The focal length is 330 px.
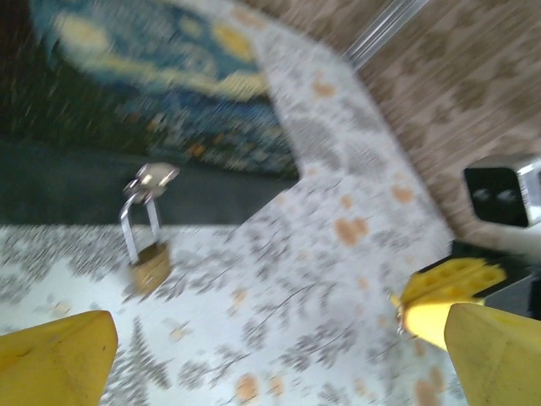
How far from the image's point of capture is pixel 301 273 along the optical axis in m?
0.336

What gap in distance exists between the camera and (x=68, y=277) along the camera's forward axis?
0.674 feet

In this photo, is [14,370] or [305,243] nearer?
[14,370]

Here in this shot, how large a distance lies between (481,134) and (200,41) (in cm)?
61.6

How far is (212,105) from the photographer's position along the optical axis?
9.51 inches

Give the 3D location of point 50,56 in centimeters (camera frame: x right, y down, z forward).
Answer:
(-12.0, -7.9, 17.6)

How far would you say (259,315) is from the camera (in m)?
0.279

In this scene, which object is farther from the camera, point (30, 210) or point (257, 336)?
point (257, 336)

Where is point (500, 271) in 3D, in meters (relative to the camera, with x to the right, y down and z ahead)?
(0.131, 0.039, 0.188)

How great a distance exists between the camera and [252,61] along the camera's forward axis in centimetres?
31.3

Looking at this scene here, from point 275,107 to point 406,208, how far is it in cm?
37.6

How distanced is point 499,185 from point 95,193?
0.246 meters

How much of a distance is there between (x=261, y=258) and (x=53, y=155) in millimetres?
198

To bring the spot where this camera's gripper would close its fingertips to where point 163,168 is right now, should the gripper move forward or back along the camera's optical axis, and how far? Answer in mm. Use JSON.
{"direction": "forward", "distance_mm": 96}

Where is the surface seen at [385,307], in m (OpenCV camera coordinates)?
(0.134, 0.125, 0.394)

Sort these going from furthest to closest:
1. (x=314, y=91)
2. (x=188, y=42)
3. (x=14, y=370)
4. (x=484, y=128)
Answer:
(x=484, y=128), (x=314, y=91), (x=188, y=42), (x=14, y=370)

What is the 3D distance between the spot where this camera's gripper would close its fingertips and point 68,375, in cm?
5.3

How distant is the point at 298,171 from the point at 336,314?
0.161 meters

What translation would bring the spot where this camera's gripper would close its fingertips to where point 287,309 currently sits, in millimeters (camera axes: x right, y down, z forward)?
(11, 63, 207)

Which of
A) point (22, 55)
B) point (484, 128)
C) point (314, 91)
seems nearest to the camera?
point (22, 55)

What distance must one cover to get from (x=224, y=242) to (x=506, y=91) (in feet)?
2.111

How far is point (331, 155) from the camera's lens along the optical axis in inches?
19.93

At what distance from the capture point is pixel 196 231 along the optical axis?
11.12 inches

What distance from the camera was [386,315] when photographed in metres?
0.388

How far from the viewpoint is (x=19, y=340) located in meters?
0.074

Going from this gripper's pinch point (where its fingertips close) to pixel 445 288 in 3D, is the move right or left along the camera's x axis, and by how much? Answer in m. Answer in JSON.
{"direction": "right", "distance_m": 0.097}
